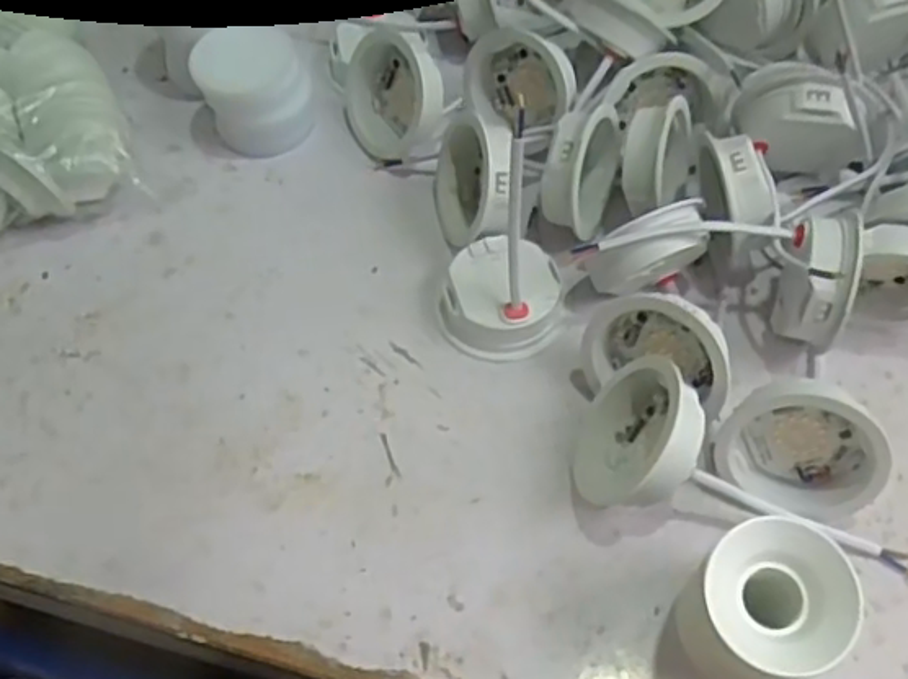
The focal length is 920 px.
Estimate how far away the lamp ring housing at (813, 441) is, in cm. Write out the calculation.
Endpoints: (713, 449), (890, 450)
Physical size ≈ 8.1 cm
Apparent size = √((890 - 713)² + (450 - 449)²) = 177 px
Distance = focal length · physical size / apparent size = 920 · 8.1 / 177 = 42.1 cm
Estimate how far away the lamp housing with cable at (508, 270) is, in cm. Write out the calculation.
Endpoints: (522, 96), (450, 341)
Physical size ≈ 12.5 cm
Apparent size = √((522 - 450)² + (341 - 96)²) = 255 px
Distance = focal length · physical size / apparent size = 920 · 12.5 / 255 = 45.1 cm
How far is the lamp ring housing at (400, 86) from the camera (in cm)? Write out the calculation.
Endpoints: (390, 27), (390, 161)
Physical size ≈ 8.0 cm
Apparent size = 161 - 27 = 134 px
Distance = focal length · physical size / apparent size = 920 · 8.0 / 134 = 54.9 cm
